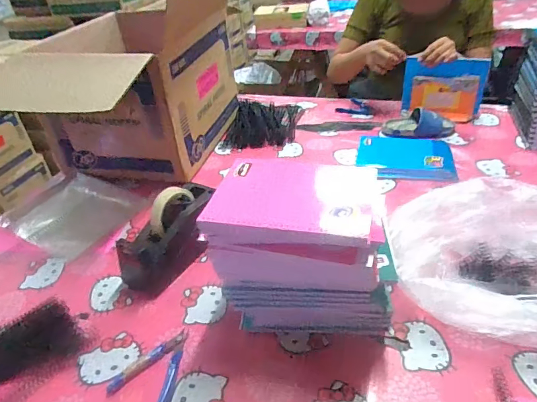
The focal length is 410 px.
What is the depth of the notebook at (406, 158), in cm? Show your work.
Opposite edges: (356, 156), (454, 161)
Real size across the line of sight: about 22.2 cm
Apparent size = sqrt((454 - 356)^2 + (161 - 156)^2) = 98 px
Distance = focal length * real size / apparent size = 410 * 22.2 / 98 = 92.9 cm
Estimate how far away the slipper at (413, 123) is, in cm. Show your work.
Opposite edges: (382, 125), (454, 125)
Real size across the line of sight: about 18.3 cm
Apparent size = 454 - 382 = 72 px
Distance = focal length * real size / apparent size = 410 * 18.3 / 72 = 104.2 cm
